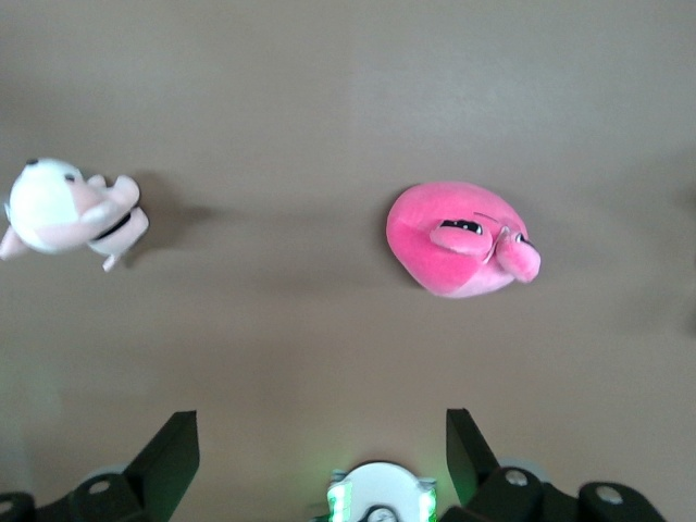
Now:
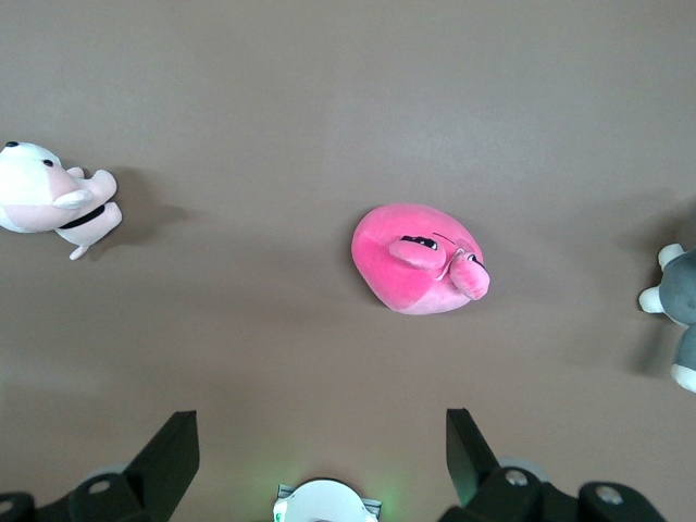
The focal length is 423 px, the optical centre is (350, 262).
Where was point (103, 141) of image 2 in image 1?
[120, 146]
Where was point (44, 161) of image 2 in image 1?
[65, 176]
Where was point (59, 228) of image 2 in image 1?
[89, 241]
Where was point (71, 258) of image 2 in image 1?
[104, 267]
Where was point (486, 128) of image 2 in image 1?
[521, 90]
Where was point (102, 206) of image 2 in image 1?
[128, 213]
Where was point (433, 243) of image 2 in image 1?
[477, 226]
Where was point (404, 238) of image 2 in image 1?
[444, 224]
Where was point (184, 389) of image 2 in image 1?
[230, 386]
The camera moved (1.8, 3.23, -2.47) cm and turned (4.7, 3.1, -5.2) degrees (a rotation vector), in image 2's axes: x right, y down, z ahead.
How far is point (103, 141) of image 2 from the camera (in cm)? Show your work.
In image 1: (120, 146)
Lens distortion: small
With the camera's turn undone = (120, 146) rotated by (-4.7, -3.1, 5.2) degrees = (105, 158)
Parallax in y = 158 - 141 = 17 px
Pixels from centre = 158 - 262 = -104 px
Depth = (focal length * move down - pixels from centre * move ahead) / parallax = (423 * 3.23 - (-104) * (-2.47)) / 17 = (1366.29 - 256.88) / 17 = 1109.41 / 17 = 65.3 cm
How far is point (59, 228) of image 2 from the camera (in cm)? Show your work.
In image 1: (89, 241)
Lens distortion: small
With the camera's turn undone = (89, 241) rotated by (-4.7, -3.1, 5.2) degrees = (59, 250)
Parallax in y = 250 - 228 = 22 px
Pixels from centre = 250 - 262 = -12 px
Depth = (focal length * move down - pixels from centre * move ahead) / parallax = (423 * 3.23 - (-12) * (-2.47)) / 22 = (1366.29 - 29.64) / 22 = 1336.65 / 22 = 60.8 cm
